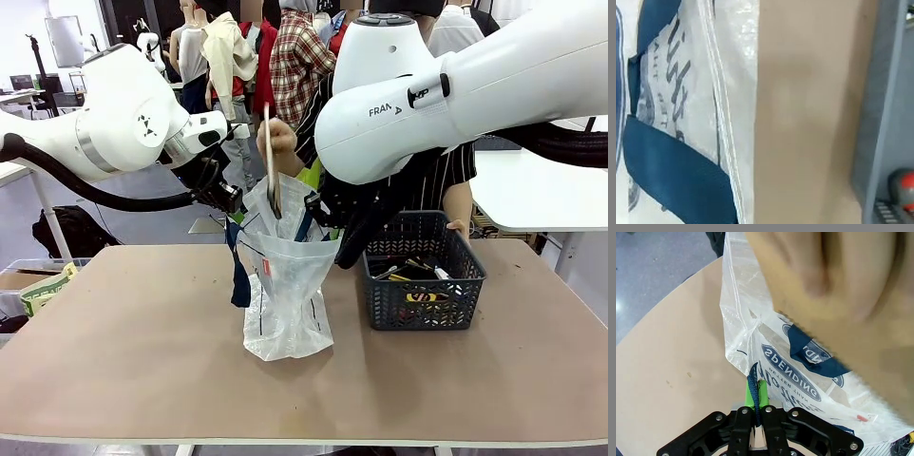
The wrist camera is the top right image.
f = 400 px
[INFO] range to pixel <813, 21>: 36.2 centimetres
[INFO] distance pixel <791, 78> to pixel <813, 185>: 10.0 centimetres
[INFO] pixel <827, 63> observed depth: 36.2 centimetres
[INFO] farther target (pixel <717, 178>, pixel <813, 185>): pixel <813, 185>
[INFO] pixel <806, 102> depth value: 36.3 centimetres
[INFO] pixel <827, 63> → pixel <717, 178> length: 24.1 centimetres
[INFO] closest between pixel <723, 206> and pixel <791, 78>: pixel <723, 206>
